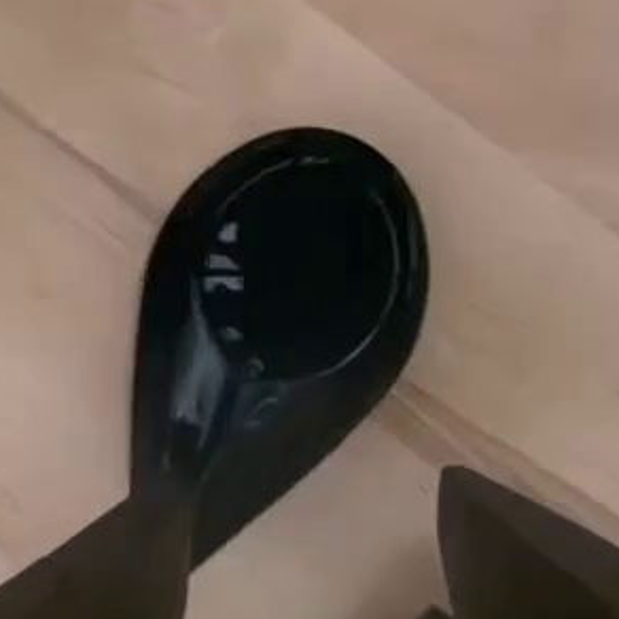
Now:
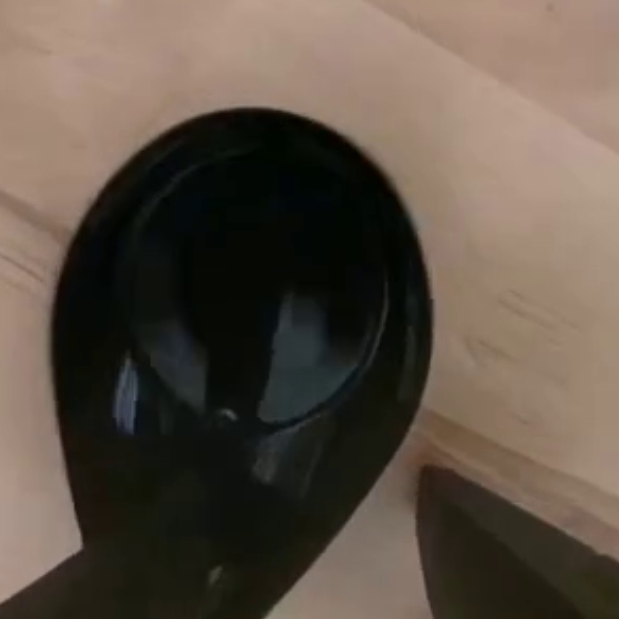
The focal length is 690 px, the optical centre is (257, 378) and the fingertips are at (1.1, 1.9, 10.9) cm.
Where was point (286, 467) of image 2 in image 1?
[294, 409]
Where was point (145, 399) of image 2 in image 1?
[199, 345]
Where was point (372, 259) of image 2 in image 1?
[388, 258]
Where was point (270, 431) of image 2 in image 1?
[288, 379]
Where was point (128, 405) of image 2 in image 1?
[186, 349]
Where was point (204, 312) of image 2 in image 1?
[256, 284]
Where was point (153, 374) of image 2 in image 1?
[209, 327]
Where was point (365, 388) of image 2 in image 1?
[364, 356]
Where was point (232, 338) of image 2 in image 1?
[271, 305]
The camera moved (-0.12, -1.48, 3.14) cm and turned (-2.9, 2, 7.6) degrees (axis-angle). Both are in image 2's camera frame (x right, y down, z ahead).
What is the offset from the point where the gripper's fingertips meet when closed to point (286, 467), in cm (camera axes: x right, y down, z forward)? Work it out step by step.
In image 1: (294, 409)
Lens distortion: small
Corrected for the turn = (294, 409) rotated by (2.9, -2, -7.6) degrees = (271, 371)
Parallax in y = 371 - 467 = -96 px
Pixels from centre = 371 - 378 = -7 px
Depth = (focal length * move down - pixels from centre * move ahead) / parallax = (690 * (-1.48) - (-7) * 3.14) / (-96) = (-1021.2 - (-21.98)) / (-96) = -999.22 / (-96) = 10.4 cm
Right of the camera = (x - centre x) * depth / focal length = (286 - 257) * 10.4 / 690 = 0.4 cm
Down from the camera = (y - centre y) * depth / focal length = (467 - 378) * 10.4 / 690 = 1.3 cm
Offset = (right, down, depth) - fingertips = (0.4, 1.3, 10.4) - (1.1, 1.9, 10.9) = (-0.7, -0.6, -0.5) cm
Between the fingers? yes
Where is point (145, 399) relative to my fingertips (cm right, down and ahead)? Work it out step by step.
In image 1: (199, 345)
Lens distortion: small
Corrected for the turn = (199, 345) rotated by (2.9, -2, -7.6) degrees = (168, 319)
Parallax in y = 319 - 399 = -80 px
Pixels from centre = 319 - 378 = -59 px
Depth = (focal length * move down - pixels from centre * move ahead) / parallax = (690 * (-1.48) - (-59) * 3.14) / (-80) = (-1021.2 - (-185.26)) / (-80) = -835.94 / (-80) = 10.4 cm
Right of the camera = (x - centre x) * depth / focal length = (145 - 257) * 10.4 / 690 = -1.7 cm
Down from the camera = (y - centre y) * depth / focal length = (399 - 378) * 10.4 / 690 = 0.3 cm
Offset = (right, down, depth) - fingertips = (-1.7, 0.3, 10.4) - (1.1, 1.9, 10.9) = (-2.8, -1.6, -0.5) cm
Between the fingers? maybe
